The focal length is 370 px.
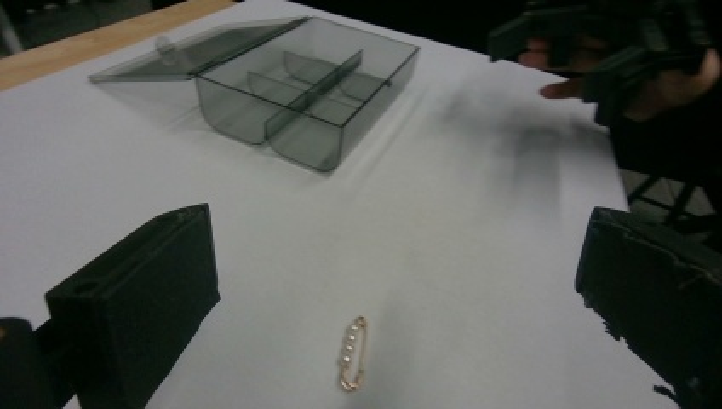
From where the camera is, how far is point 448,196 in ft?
0.926

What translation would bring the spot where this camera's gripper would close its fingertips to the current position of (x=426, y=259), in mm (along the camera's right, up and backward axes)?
(32, -27, -121)

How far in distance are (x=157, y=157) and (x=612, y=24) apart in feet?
1.159

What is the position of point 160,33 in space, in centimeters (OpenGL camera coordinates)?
(-22.9, 19.6, -41.8)

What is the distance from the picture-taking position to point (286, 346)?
18.2 cm

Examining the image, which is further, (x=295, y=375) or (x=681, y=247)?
(x=295, y=375)

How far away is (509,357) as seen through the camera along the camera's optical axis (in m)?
0.195

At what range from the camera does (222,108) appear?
0.278m

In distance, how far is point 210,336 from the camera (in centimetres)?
18.0

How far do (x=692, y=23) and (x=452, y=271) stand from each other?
230 mm

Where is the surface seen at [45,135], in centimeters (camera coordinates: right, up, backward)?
(-23.1, 5.1, -26.7)

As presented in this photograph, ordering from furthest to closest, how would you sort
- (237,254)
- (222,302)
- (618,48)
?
(618,48) → (237,254) → (222,302)

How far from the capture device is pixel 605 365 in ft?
0.653

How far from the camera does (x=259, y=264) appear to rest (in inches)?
8.43

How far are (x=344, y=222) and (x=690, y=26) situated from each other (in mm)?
262

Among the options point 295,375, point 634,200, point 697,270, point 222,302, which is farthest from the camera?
point 634,200

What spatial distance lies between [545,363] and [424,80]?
31.8 centimetres

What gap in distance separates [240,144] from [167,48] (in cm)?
18.3

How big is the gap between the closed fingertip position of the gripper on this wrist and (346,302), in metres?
0.104

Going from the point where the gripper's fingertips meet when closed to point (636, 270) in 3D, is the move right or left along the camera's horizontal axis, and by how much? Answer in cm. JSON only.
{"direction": "right", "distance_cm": 4.3}

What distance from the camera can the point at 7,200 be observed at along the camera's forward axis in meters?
0.221

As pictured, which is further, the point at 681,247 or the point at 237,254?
the point at 237,254

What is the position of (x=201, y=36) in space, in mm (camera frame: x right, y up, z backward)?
(-182, 192, -419)

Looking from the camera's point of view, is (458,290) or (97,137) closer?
(458,290)

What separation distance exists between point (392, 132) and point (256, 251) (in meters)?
0.174

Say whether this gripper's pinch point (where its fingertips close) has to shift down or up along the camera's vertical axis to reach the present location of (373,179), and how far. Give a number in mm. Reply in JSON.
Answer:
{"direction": "up", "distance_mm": 27}

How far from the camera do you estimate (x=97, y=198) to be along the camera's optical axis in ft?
0.761
